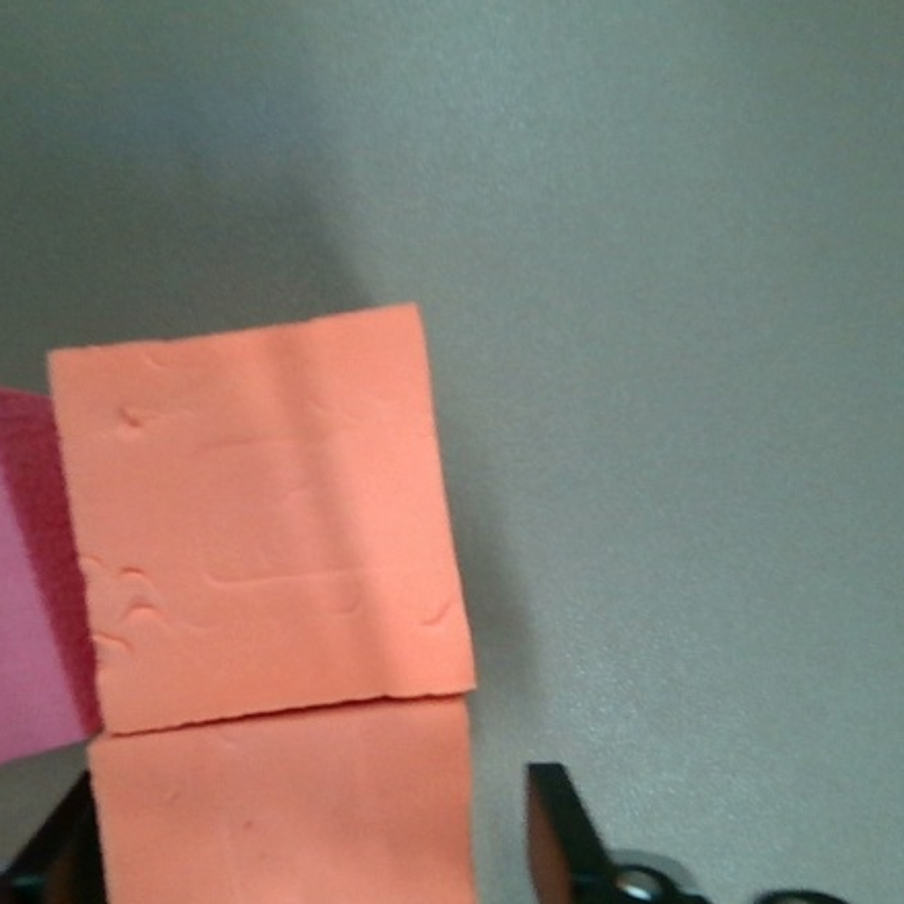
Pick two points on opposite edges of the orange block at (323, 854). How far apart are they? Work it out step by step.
Real size ≈ 5.8 cm
Edge pixels: (105, 874), (470, 841)
Apparent size = √((470 - 105)² + (874 - 841)²) = 366 px
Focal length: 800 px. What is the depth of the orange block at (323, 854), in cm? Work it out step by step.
Distance from the camera = focal length × real size / apparent size = 800 × 5.8 / 366 = 12.7 cm
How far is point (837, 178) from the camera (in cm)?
17.9
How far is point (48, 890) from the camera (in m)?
0.116
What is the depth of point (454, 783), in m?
0.125
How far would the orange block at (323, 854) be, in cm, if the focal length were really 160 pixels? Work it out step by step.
Distance from the camera = focal length × real size / apparent size = 160 × 5.8 / 366 = 2.5 cm
